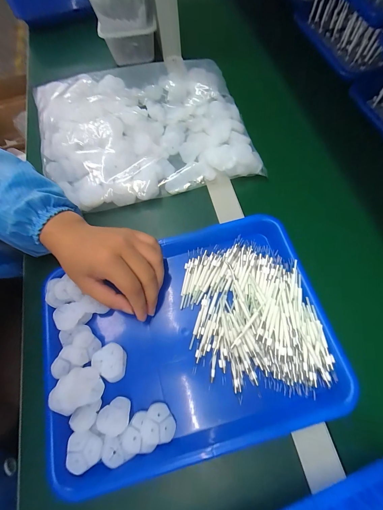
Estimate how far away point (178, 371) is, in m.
0.275
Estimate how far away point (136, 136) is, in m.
0.383
